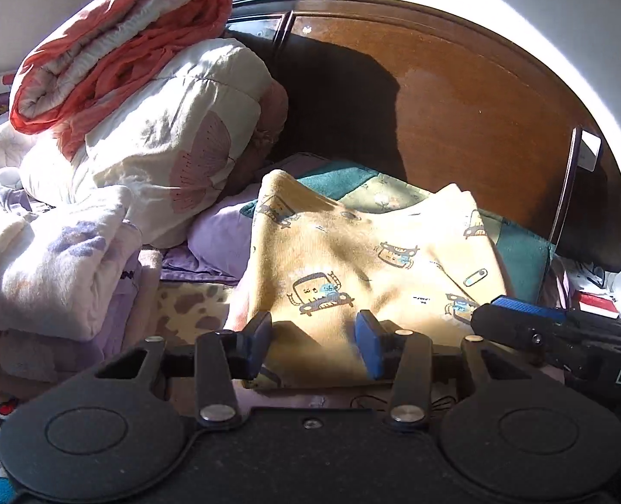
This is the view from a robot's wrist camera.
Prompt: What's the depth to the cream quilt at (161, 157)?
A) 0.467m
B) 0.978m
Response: A)

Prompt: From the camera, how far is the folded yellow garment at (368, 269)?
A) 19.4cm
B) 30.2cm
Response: A)

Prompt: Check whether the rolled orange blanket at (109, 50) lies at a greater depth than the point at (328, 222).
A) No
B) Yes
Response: B)

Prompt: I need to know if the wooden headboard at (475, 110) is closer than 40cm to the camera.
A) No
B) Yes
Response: A)

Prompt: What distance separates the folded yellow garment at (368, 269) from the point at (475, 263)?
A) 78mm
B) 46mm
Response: A)

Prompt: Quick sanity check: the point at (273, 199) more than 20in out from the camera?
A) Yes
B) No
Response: B)

